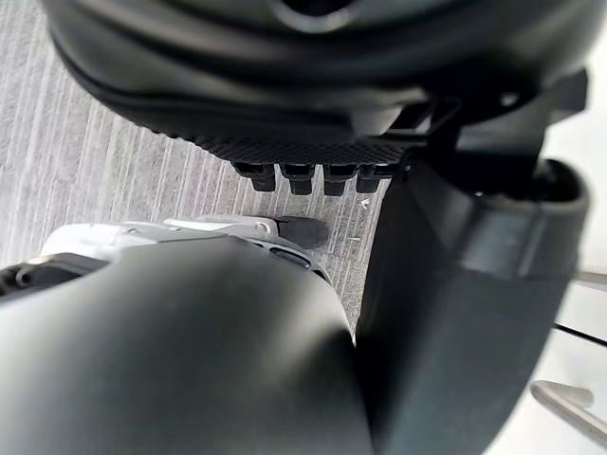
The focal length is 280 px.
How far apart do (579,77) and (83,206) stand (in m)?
0.779

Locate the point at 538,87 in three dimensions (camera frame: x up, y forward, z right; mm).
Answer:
(24, 44, 35)

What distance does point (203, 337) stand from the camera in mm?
61

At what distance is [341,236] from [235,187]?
25.1 centimetres

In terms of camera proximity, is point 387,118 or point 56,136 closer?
point 387,118

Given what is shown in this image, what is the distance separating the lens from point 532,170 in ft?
0.155

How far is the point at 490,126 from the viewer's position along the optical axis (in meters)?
0.046

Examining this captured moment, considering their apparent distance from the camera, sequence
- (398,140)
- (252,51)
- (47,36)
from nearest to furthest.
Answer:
(252,51) → (398,140) → (47,36)

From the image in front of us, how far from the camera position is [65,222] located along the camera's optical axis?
0.603m

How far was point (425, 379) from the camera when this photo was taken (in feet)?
0.173

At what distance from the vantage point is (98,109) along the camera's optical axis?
1.927ft

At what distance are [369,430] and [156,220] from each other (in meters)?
0.652

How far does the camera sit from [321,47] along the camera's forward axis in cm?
4.2

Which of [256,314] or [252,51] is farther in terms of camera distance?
[256,314]

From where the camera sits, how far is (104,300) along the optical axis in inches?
2.44

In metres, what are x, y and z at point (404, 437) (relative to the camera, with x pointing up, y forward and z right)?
(-0.041, 0.060, 0.018)

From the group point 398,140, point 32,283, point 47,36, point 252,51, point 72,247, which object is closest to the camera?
point 252,51

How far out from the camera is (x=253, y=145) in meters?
0.073

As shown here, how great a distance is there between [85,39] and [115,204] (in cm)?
68.6

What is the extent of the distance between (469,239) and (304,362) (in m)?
0.046

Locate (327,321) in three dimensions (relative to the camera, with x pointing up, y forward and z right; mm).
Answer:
(-22, 80, 3)

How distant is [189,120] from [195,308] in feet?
0.136

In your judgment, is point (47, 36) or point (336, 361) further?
point (47, 36)
